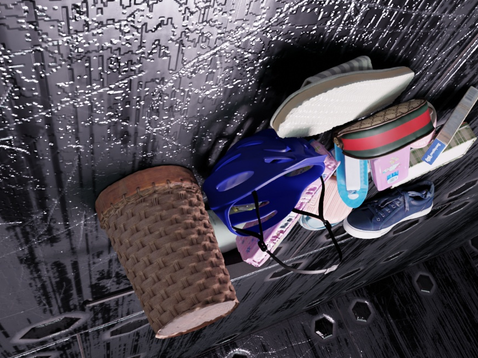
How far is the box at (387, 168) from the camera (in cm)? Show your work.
Opposite edges: (371, 175), (409, 161)
True size parallel to the image plane ≈ 7.7 cm
Size in pixels = √((409 − 371)² + (175 − 161)²) = 40 px
Focal length ≈ 500 px
Depth = focal length × true size ÷ size in pixels = 500 × 7.7 ÷ 40 = 96.2 cm
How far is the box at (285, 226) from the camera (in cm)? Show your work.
Opposite edges: (330, 153), (244, 262)
True size parallel to the image plane ≈ 23.4 cm
Size in pixels = √((330 − 244)² + (262 − 153)²) = 139 px
Depth = focal length × true size ÷ size in pixels = 500 × 23.4 ÷ 139 = 84.2 cm
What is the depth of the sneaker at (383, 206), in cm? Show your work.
Opposite edges: (345, 230), (434, 186)
True size parallel to the image plane ≈ 26.7 cm
Size in pixels = √((434 − 345)² + (230 − 186)²) = 99 px
Depth = focal length × true size ÷ size in pixels = 500 × 26.7 ÷ 99 = 134.8 cm
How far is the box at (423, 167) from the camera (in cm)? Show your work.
Opposite edges: (393, 185), (471, 145)
True size parallel to the image plane ≈ 20.1 cm
Size in pixels = √((471 − 393)² + (185 − 145)²) = 88 px
Depth = focal length × true size ÷ size in pixels = 500 × 20.1 ÷ 88 = 114.2 cm
